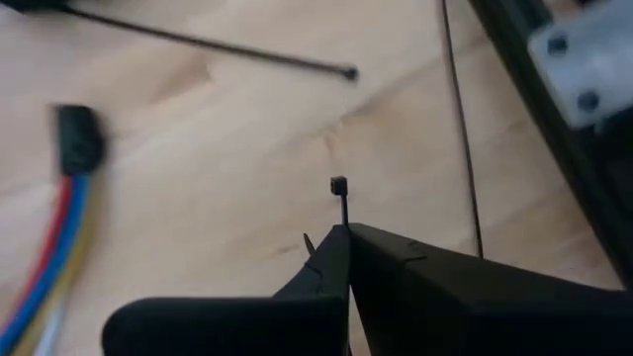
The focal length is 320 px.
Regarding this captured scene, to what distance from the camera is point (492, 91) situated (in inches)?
6.76

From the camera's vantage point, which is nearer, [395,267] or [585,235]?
[395,267]

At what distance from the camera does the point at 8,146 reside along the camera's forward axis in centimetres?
17.6

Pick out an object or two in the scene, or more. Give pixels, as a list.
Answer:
- thin black zip tie [338, 191]

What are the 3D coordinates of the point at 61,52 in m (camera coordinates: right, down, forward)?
(-0.143, -0.071, 0.177)

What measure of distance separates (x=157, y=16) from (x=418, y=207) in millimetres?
178

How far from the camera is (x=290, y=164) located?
17.3cm

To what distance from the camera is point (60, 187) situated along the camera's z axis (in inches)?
6.28

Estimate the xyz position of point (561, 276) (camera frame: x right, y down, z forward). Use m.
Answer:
(0.129, 0.051, 0.168)

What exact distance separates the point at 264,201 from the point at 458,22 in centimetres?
14.4

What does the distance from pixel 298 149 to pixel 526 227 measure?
12.9 cm

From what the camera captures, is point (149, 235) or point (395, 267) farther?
point (149, 235)

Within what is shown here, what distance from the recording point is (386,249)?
2.93 inches

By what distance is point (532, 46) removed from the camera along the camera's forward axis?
15.5cm

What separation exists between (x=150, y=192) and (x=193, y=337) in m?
0.155

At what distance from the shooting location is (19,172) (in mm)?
175

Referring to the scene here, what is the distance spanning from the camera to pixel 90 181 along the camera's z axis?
174 mm
